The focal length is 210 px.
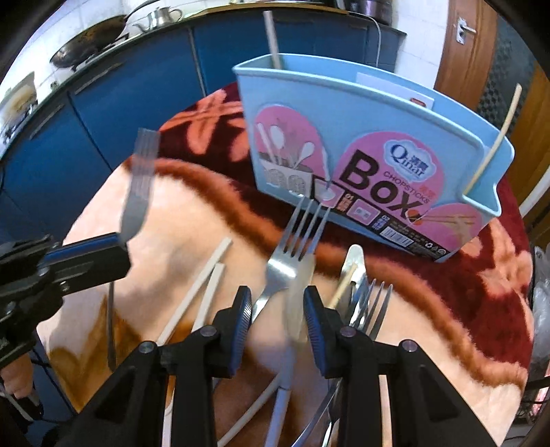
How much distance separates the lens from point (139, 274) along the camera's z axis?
5.61 inches

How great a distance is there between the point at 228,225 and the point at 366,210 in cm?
10.1

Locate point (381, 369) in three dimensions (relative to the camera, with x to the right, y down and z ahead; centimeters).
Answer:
(4.1, 5.1, 6.4)

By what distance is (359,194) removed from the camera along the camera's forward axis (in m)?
0.124

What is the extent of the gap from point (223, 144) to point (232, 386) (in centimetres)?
23.2

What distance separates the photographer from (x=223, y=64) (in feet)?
1.556

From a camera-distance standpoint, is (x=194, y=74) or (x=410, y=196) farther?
(x=194, y=74)

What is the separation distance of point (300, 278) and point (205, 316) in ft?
0.220

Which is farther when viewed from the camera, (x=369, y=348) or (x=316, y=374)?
(x=316, y=374)

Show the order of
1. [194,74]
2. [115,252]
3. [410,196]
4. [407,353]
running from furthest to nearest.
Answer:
1. [194,74]
2. [410,196]
3. [115,252]
4. [407,353]

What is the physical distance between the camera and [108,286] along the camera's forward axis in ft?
0.454

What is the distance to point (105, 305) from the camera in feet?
0.427

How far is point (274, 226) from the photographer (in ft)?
0.516

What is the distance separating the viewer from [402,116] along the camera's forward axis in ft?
0.229

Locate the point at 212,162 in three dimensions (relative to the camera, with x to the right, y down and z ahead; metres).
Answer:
(-0.069, -0.082, 0.211)

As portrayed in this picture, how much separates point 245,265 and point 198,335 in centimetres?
7.3

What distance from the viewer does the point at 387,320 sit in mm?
116
